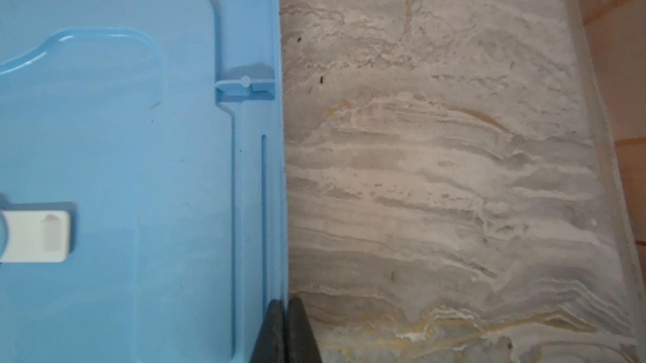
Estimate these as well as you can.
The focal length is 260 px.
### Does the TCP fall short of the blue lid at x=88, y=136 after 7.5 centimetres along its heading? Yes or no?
no

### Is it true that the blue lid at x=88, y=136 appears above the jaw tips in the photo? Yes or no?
yes

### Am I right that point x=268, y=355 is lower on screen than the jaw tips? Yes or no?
yes

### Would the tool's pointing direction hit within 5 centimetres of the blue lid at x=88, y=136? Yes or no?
no

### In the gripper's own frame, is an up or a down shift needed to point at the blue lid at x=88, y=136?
up

